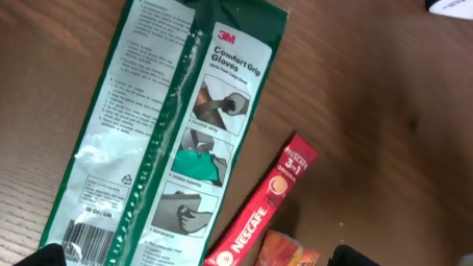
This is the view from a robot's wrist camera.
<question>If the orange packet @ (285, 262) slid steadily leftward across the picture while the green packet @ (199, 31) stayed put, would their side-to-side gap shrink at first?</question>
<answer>yes</answer>
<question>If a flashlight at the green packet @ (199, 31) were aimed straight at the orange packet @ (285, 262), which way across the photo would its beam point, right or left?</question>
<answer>right</answer>
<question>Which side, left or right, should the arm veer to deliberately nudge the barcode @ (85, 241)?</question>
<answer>left</answer>
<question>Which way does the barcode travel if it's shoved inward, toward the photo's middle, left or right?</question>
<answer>right</answer>
